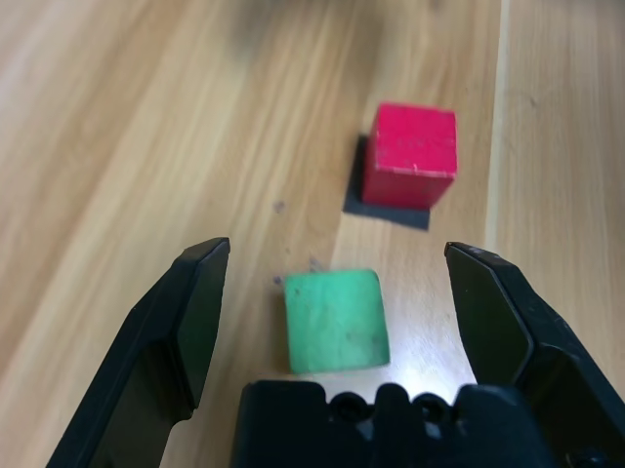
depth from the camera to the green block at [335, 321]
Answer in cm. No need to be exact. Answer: 15 cm.
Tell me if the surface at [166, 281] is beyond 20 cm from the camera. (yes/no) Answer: No.
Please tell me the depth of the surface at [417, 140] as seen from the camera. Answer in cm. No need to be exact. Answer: 19 cm.
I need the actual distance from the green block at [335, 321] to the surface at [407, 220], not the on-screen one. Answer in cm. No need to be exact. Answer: 9 cm.
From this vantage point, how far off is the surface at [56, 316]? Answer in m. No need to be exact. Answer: 0.19 m.
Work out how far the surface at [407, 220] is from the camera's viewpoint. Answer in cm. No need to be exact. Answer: 22 cm.
